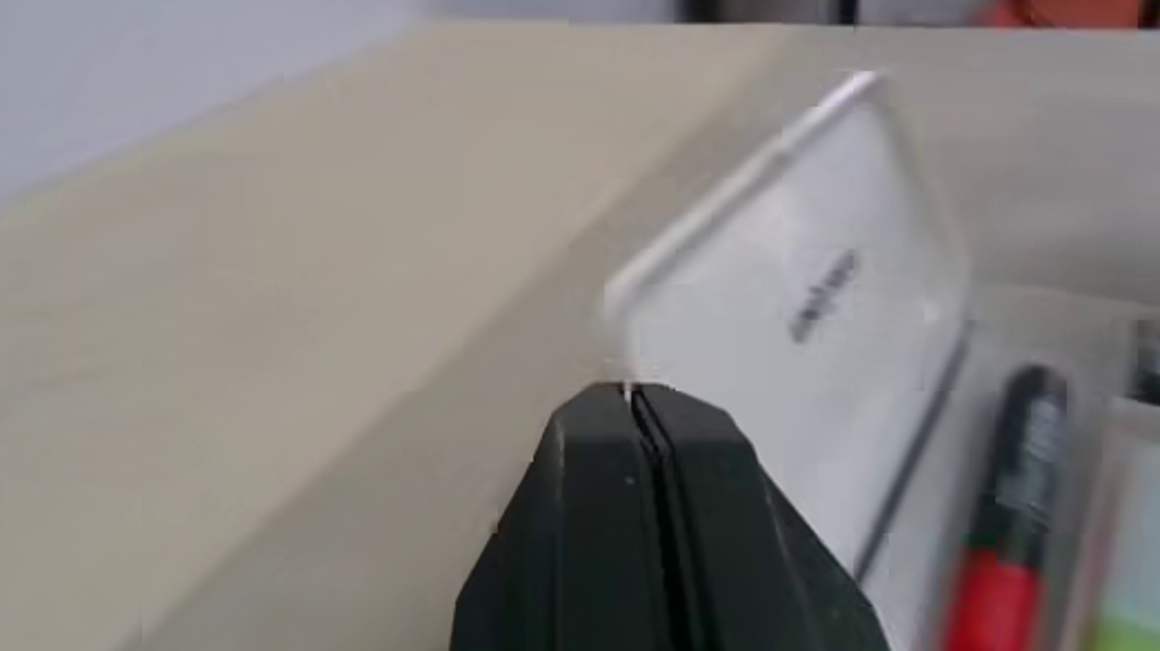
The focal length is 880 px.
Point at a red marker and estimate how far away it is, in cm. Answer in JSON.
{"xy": [1001, 583], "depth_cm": 19.9}
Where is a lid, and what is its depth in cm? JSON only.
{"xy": [798, 301], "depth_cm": 21.9}
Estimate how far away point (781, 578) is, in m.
0.064
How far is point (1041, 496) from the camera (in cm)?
22.1
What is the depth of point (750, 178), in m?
0.213
